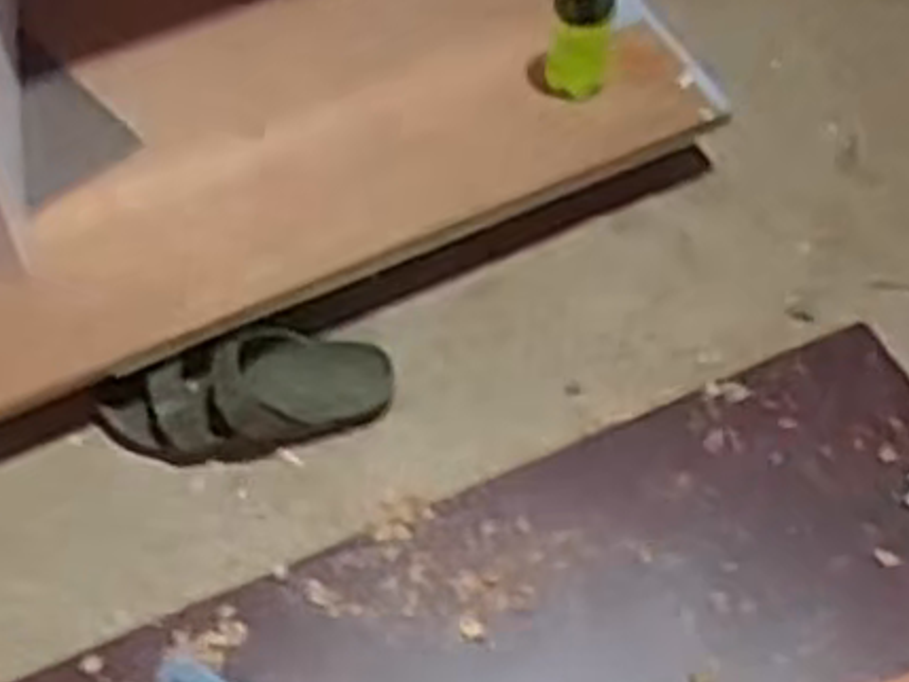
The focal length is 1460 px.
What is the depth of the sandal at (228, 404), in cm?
144.7
